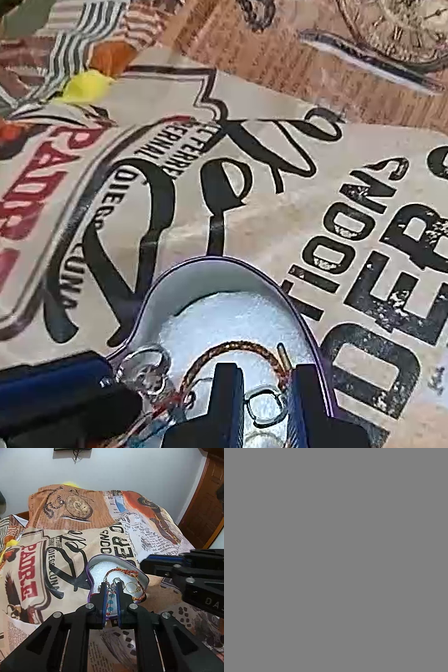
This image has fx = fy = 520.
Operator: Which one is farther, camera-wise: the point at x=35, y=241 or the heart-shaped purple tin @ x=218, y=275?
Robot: The point at x=35, y=241.
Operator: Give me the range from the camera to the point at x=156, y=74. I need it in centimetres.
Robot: Approximately 43.6cm.
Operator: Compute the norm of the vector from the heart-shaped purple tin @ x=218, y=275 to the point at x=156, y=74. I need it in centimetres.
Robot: Approximately 28.7cm.
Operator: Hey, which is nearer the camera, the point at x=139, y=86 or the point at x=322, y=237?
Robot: The point at x=322, y=237.
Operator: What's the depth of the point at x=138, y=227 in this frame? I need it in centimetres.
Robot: Approximately 24.4cm.
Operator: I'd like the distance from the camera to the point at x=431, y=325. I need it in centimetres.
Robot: Approximately 18.9cm.
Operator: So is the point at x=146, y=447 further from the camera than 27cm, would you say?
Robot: No.
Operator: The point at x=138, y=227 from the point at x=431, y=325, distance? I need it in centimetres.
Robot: Approximately 13.9cm.
